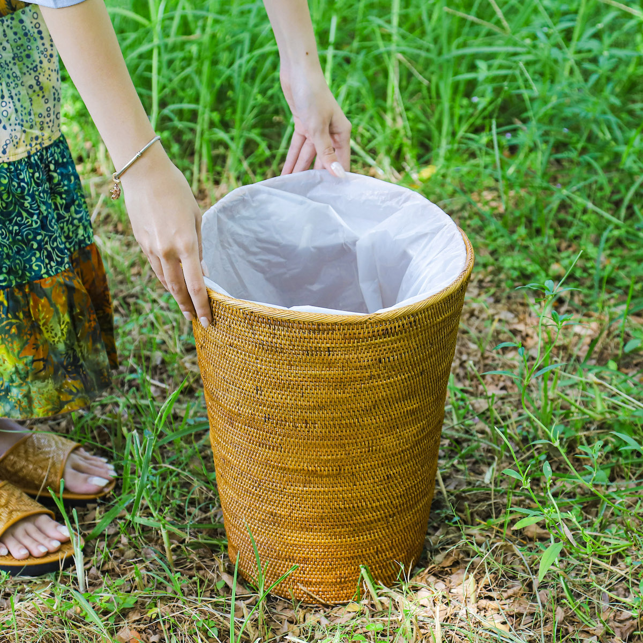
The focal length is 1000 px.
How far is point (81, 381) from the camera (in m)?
1.129
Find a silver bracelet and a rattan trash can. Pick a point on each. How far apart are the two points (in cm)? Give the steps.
Silver bracelet: at (126, 167), depth ≈ 85.9 cm
Rattan trash can: at (328, 436), depth ≈ 93.5 cm
Difference in the image plane ≈ 29.6 cm
Depth difference = 93.5 - 85.9 = 7.6 cm
Distance = sqrt(difference in the image plane^2 + depth difference^2) = sqrt(29.6^2 + 7.6^2) = 30.6 cm
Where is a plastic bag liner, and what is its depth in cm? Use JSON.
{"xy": [330, 245], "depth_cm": 111.2}
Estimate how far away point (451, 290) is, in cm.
91.0
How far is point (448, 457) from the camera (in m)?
1.225
